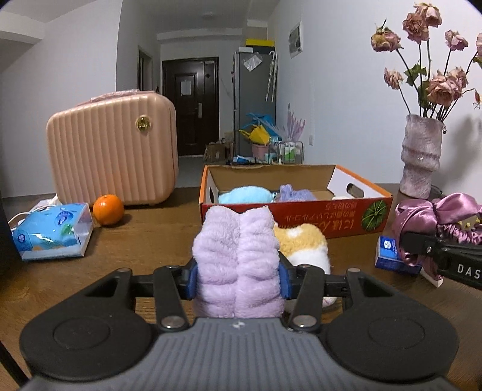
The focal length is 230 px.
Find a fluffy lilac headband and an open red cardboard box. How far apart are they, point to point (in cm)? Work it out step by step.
Fluffy lilac headband: pixel (237, 259), depth ≈ 12.9 cm
Open red cardboard box: pixel (301, 217), depth ≈ 32.0 cm
Difference in the image plane ≈ 9.1 cm
Depth difference = 32.0 - 12.9 = 19.1 cm
Distance = √(difference in the image plane² + depth difference²) = √(9.1² + 19.1²) = 21.2 cm
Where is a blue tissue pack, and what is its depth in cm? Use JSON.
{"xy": [51, 232], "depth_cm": 25.5}
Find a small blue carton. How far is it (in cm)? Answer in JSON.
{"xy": [388, 251], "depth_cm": 25.9}
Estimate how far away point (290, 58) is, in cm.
207.2
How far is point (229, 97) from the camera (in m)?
4.342
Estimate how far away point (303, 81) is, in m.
1.846
